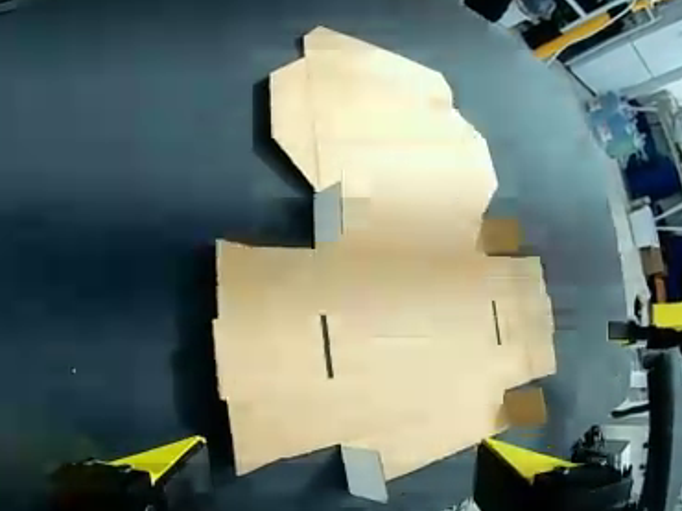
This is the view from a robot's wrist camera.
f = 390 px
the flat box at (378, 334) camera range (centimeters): 28
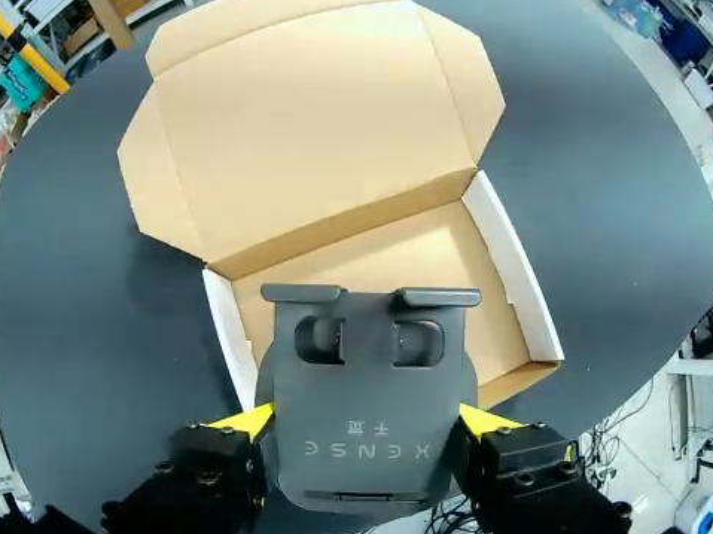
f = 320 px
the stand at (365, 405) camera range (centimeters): 9
